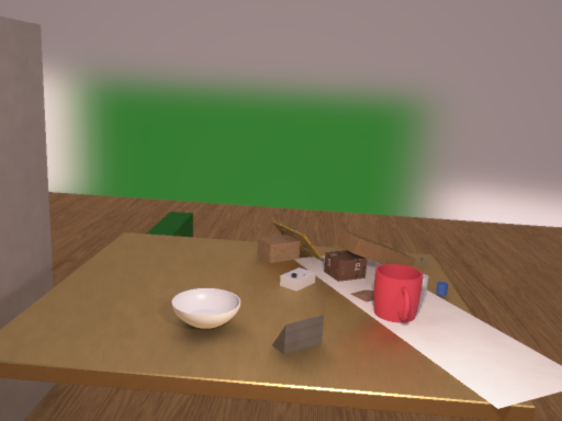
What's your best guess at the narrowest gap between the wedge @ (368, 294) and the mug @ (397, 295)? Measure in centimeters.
2.7 centimetres
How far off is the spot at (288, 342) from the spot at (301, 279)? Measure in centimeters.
28.8 centimetres
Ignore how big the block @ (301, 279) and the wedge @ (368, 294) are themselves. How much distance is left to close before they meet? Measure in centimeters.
9.1 centimetres
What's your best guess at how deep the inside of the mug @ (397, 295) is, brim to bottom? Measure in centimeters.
8.4 centimetres
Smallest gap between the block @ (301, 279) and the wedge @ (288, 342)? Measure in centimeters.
20.3 centimetres
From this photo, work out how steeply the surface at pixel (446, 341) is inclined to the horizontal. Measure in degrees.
0°
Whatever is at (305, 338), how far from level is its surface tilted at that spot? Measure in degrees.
90°
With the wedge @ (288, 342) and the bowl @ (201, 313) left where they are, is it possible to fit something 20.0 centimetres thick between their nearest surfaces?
No
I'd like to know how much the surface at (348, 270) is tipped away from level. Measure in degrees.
90°
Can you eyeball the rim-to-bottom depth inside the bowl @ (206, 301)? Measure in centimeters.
3.3 centimetres
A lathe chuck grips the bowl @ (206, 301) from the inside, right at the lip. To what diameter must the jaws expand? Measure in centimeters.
12.1 centimetres
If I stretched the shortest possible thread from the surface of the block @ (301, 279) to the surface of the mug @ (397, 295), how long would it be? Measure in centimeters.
16.5 centimetres
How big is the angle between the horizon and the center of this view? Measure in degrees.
14°
